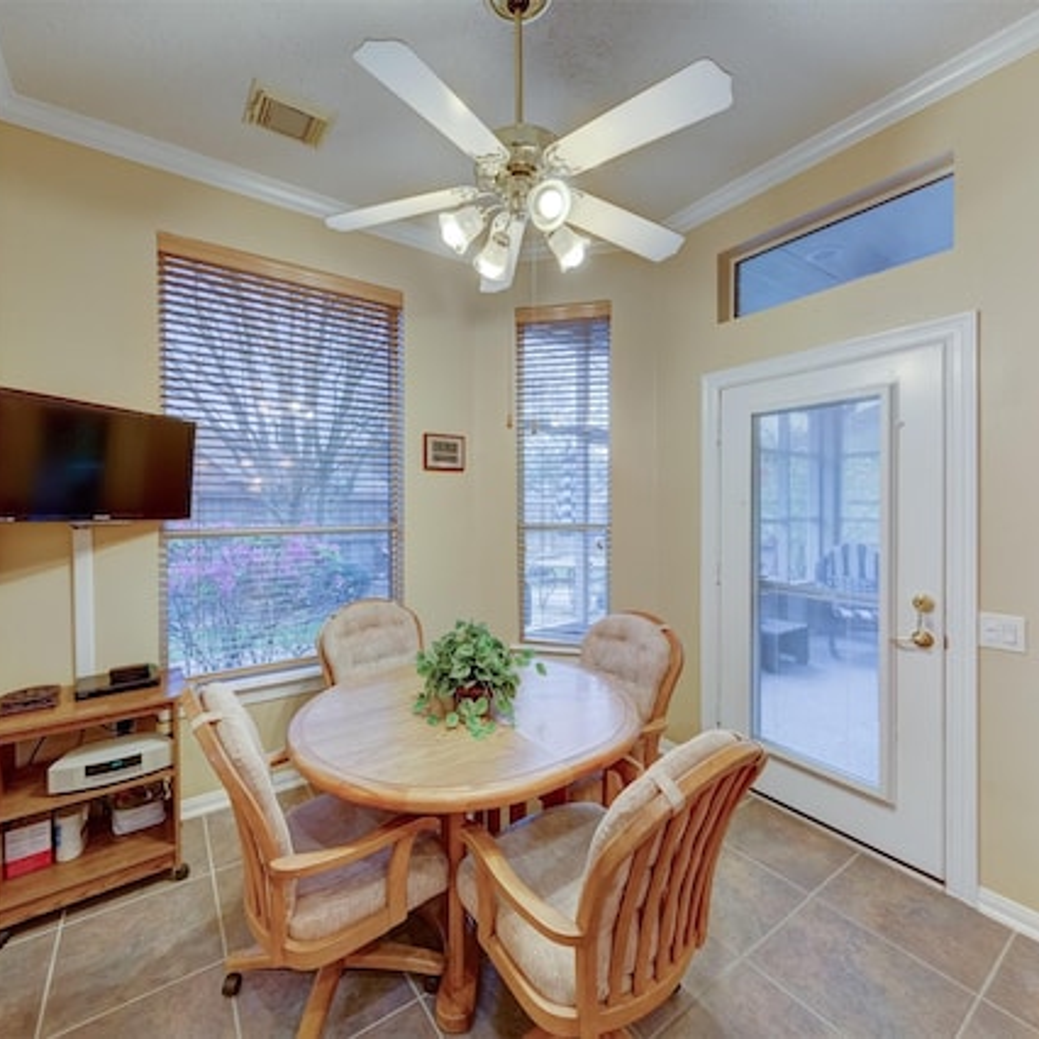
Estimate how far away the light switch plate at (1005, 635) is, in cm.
193.7
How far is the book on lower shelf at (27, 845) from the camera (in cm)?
196.0
